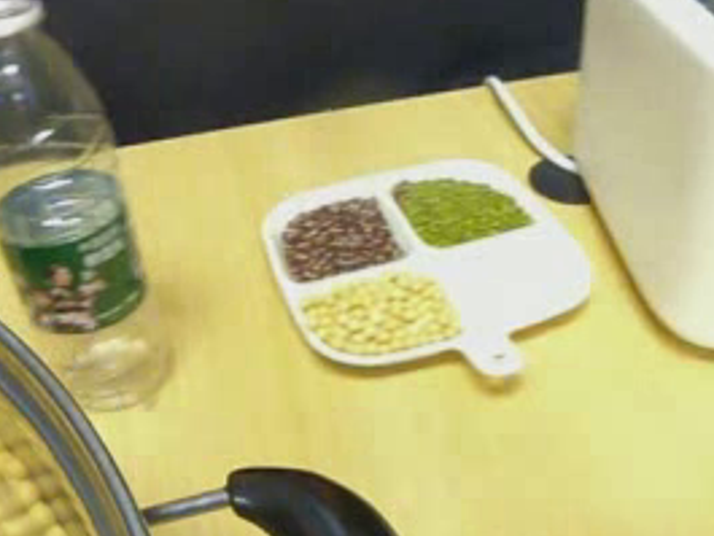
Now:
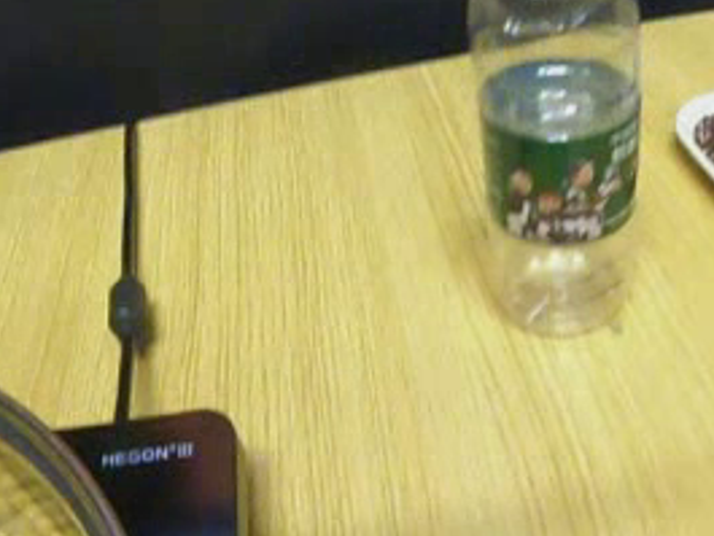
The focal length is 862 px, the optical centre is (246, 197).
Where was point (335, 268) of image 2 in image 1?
out of view
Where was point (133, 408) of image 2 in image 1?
out of view
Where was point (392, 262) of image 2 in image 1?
out of view
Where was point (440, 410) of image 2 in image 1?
out of view
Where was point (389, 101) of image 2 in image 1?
hidden
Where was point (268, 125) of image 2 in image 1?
out of view
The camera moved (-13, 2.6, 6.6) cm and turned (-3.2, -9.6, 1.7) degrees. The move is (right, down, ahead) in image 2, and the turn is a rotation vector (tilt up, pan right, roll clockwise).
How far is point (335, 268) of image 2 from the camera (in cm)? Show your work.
In image 1: out of view, so can't triangulate
Estimated depth ≈ 40.7 cm
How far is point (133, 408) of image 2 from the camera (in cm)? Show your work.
In image 1: out of view, so can't triangulate
Estimated depth ≈ 35.9 cm
